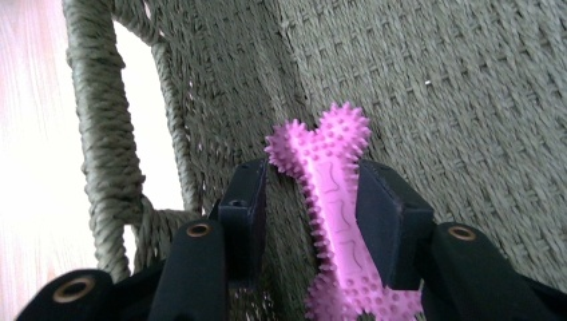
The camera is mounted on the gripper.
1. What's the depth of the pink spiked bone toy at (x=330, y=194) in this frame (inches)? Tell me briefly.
Estimated at 5.6 inches.
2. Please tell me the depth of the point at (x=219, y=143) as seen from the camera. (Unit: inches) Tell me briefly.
It's roughly 6.8 inches from the lens.
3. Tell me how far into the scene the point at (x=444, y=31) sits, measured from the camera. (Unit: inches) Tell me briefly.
Approximately 6.9 inches.
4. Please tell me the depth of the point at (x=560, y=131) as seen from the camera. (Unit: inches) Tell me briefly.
Approximately 6.0 inches.
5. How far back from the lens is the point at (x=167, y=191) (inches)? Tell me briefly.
I'd say 8.3 inches.
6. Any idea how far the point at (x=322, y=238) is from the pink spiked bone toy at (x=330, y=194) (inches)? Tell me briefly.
That's roughly 0.8 inches.
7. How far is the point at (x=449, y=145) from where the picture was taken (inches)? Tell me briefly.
6.5 inches, roughly.
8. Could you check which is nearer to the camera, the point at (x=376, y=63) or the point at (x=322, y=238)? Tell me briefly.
The point at (x=322, y=238) is closer to the camera.
